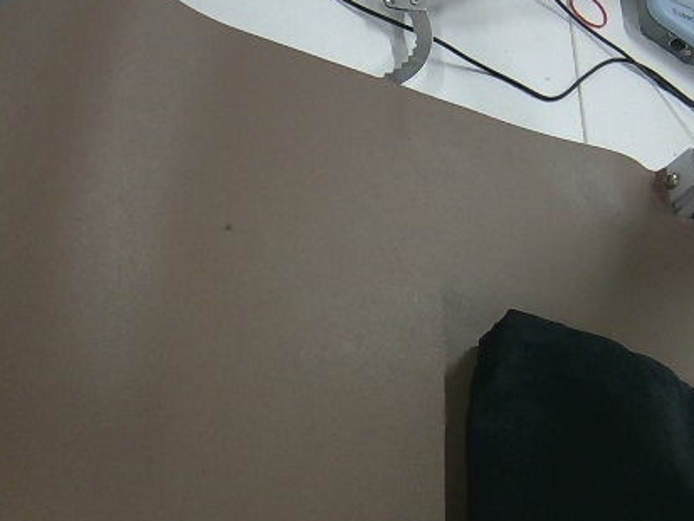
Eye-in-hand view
How far does the camera sit from the spot at pixel (459, 516)? No need to be exact. Tell me briefly.
Answer: I'd estimate 31 cm.
What is the depth value of the spot at pixel (592, 498)? No need to be exact. Tell me briefly.
Answer: I'd say 33 cm.
how much further back is the spot at pixel (642, 71) compared to the spot at pixel (261, 160)
No need to be exact. Tell me briefly.
Answer: Approximately 35 cm.
Estimate how far the spot at pixel (459, 516) lies from the spot at pixel (101, 252) in the physical scene. No need to be exact. Tell me briefly.
Answer: Estimated: 18 cm.
From where this photo was taken, how far away is the spot at pixel (491, 429)? No need to be exact. Tell me briefly.
Answer: I'd say 33 cm.
